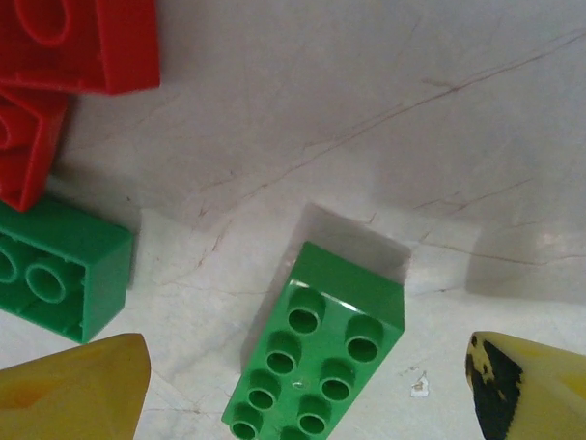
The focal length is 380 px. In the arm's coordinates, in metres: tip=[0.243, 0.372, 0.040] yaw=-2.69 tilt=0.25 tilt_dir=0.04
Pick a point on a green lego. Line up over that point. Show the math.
Green lego: pixel (336, 321)
Where the gripper would land: (311, 338)
Gap right in the image ~ 0.006 m
Gap up in the image ~ 0.006 m
Image right, in the arm's axes = (cos(yaw), sin(yaw)) = (cos(-2.69), sin(-2.69)) = (-0.900, -0.436)
Image up, in the arm's axes = (-sin(yaw), cos(yaw)) = (0.436, -0.900)
Move = gap right * image right + gap up * image up = 0.006 * (-0.900, -0.436) + 0.006 * (0.436, -0.900) = (-0.003, -0.008) m
New position = tip + move = (0.243, 0.372) + (-0.003, -0.008) = (0.240, 0.364) m
Length of the move = sqrt((-0.003)**2 + (-0.008)**2) = 0.009 m
Lined up already (within 0.02 m)? 0.009 < 0.02, so yes
